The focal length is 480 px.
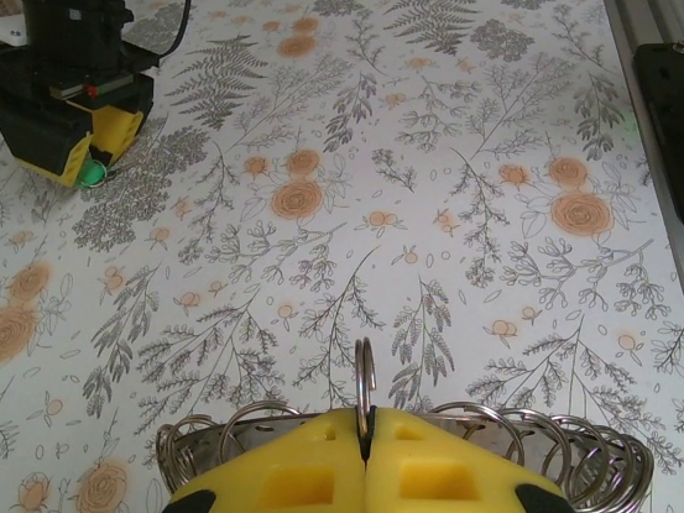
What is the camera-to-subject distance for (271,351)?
0.963ft

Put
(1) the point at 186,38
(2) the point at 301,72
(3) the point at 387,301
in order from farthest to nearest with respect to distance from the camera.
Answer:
1. (1) the point at 186,38
2. (2) the point at 301,72
3. (3) the point at 387,301

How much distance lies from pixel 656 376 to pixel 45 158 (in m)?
0.408

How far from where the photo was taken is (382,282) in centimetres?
31.3

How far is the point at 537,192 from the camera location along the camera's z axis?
0.339m

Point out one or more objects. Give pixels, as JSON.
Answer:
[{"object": "thin metal keyring", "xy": [364, 375]}]

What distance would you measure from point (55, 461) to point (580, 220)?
354 millimetres

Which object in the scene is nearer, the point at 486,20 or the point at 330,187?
the point at 330,187

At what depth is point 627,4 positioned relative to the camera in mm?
464

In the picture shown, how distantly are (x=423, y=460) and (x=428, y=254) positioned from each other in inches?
10.08

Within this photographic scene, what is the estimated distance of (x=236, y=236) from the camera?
0.353m

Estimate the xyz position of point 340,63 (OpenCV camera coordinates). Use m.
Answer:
(-0.001, -0.188, 0.469)

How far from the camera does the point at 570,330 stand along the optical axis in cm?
27.5

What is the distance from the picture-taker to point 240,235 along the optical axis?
0.353 metres

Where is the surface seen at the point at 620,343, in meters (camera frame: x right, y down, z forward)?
(0.158, 0.049, 0.266)

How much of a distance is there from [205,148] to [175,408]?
228mm

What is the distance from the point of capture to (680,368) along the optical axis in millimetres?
253

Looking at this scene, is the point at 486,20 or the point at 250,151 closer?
the point at 250,151
